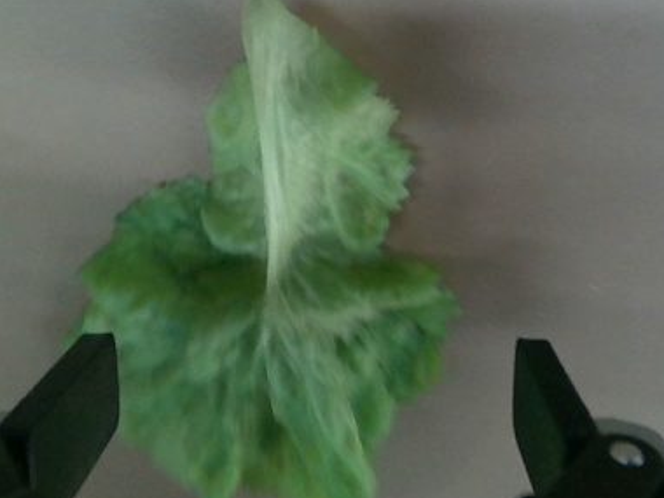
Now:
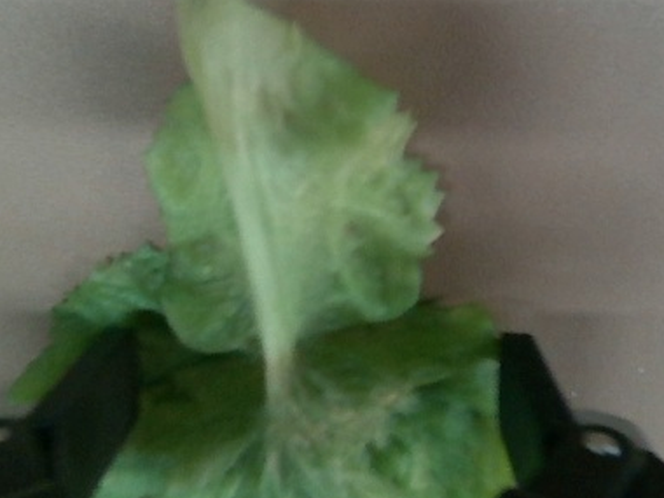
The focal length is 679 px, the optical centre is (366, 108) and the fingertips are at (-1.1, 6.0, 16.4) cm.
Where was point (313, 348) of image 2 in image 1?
[303, 259]
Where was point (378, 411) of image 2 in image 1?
[346, 315]
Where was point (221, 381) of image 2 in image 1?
[233, 281]
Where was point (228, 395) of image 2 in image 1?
[237, 289]
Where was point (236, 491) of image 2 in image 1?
[236, 358]
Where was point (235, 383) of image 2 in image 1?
[243, 282]
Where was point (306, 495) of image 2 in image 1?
[287, 364]
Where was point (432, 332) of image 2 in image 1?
[394, 273]
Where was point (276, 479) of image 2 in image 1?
[266, 349]
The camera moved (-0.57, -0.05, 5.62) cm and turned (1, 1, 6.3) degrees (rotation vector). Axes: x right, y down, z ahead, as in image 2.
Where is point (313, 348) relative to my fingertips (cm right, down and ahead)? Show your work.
Match in image 1: (303, 259)
Lens distortion: small
With the camera's turn undone = (303, 259) rotated by (-1, -1, -6.3) degrees = (308, 278)
Disparity in y = 278 - 348 = -70 px
Pixels from centre = 278 - 108 = 170 px
Depth = (focal length * move down - pixels from centre * move ahead) / disparity = (679 * (-0.05) - 170 * 5.62) / (-70) = (-33.95 - 955.4) / (-70) = -989.35 / (-70) = 14.1 cm
Right of the camera = (x - centre x) * depth / focal length = (313 - 366) * 14.1 / 679 = -1.1 cm
Down from the camera = (y - centre y) * depth / focal length = (348 - 108) * 14.1 / 679 = 5.0 cm
From the fingertips = (right, down, depth) - fingertips = (-1.1, 5.0, 14.1) - (-1.1, 6.0, 16.4) = (0.0, -1.0, -2.3) cm
Between the fingers? maybe
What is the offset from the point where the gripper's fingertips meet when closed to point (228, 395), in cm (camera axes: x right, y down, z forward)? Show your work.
Match in image 1: (237, 289)
Lens distortion: small
With the camera's turn undone = (237, 289) rotated by (-1, -1, -6.3) degrees = (246, 316)
Disparity in y = 316 - 395 = -79 px
Pixels from centre = 316 - 108 = 208 px
Depth = (focal length * move down - pixels from centre * move ahead) / disparity = (679 * (-0.05) - 208 * 5.62) / (-79) = (-33.95 - 1168.96) / (-79) = -1202.91 / (-79) = 15.2 cm
Right of the camera = (x - centre x) * depth / focal length = (228 - 366) * 15.2 / 679 = -3.1 cm
Down from the camera = (y - centre y) * depth / focal length = (395 - 108) * 15.2 / 679 = 6.4 cm
From the fingertips = (right, down, depth) - fingertips = (-3.1, 6.4, 15.2) - (-1.1, 6.0, 16.4) = (-2.0, 0.4, -1.2) cm
Between the fingers? maybe
